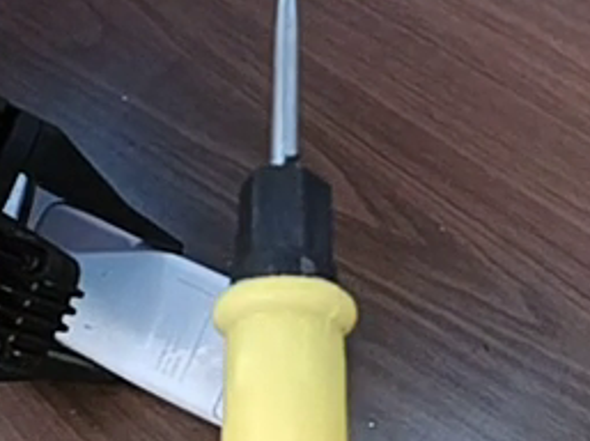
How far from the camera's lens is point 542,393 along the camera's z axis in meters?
0.31

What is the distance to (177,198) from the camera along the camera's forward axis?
355mm

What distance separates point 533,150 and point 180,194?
0.17 m

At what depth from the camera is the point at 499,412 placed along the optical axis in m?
0.30

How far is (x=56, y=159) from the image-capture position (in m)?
0.27

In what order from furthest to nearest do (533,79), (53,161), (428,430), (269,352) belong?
1. (533,79)
2. (428,430)
3. (53,161)
4. (269,352)

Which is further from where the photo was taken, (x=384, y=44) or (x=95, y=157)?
(x=384, y=44)

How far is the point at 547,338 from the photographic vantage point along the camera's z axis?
0.32 metres

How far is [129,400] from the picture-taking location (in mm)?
311

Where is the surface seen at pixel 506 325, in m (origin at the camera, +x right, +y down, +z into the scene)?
(0.089, 0.046, 0.322)

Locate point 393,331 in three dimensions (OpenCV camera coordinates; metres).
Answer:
(0.041, 0.047, 0.323)

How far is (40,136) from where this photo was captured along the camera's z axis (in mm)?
265

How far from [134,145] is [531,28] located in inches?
8.54

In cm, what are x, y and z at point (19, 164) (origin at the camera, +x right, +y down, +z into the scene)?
(-9.5, -1.8, 25.8)

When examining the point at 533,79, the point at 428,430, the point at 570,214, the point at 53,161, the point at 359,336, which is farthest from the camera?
the point at 533,79

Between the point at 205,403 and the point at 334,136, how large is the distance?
0.14 m

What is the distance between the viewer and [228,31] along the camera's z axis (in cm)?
40.1

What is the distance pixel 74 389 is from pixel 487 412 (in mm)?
168

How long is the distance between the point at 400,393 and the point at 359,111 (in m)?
0.14

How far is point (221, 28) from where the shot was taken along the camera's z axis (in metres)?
0.40

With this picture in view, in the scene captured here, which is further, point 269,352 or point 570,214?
point 570,214

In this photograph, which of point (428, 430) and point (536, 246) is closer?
point (428, 430)

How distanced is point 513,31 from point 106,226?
0.783 ft
